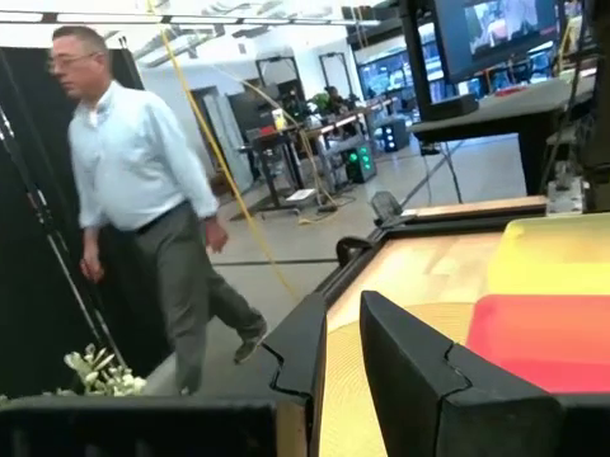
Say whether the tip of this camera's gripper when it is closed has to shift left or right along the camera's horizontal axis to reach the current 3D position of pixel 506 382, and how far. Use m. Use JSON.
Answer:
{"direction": "right", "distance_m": 0.021}

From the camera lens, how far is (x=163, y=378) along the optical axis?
2260 millimetres

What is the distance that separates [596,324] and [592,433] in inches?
15.95

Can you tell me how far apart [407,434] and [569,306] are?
14.55 inches

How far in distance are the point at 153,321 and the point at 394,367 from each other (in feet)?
8.35

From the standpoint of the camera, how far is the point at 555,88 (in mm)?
1192

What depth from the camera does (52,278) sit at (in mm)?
1905

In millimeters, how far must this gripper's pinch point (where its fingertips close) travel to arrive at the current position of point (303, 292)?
2743

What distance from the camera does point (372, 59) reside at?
16.971 ft

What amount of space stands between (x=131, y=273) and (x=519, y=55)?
6.857 ft

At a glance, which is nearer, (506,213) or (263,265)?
(506,213)

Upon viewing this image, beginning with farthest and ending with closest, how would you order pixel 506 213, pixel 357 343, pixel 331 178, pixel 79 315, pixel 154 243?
pixel 331 178, pixel 79 315, pixel 154 243, pixel 506 213, pixel 357 343

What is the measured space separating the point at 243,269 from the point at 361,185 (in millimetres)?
2011

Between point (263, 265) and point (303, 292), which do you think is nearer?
point (303, 292)

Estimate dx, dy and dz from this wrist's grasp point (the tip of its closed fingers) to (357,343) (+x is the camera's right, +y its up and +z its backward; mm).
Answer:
(57, -124, -405)

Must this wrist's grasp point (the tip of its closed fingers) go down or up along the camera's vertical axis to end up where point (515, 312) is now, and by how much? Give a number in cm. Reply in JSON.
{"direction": "down", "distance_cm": 6.0}

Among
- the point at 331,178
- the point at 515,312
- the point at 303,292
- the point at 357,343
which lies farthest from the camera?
the point at 331,178

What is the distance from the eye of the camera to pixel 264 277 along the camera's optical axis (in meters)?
3.30

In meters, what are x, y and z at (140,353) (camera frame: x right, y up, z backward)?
(-0.924, -0.702, -2.280)

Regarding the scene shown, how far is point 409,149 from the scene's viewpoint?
5.28 m

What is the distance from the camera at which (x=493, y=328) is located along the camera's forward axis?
0.40 metres

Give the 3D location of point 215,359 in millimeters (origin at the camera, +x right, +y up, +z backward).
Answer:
(-511, -749, -2326)

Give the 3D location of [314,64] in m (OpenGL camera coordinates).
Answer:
(0.120, 2.120, -5.316)

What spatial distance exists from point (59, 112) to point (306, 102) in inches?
133.61

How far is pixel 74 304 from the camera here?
1.98 metres

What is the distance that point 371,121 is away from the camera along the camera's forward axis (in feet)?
17.08
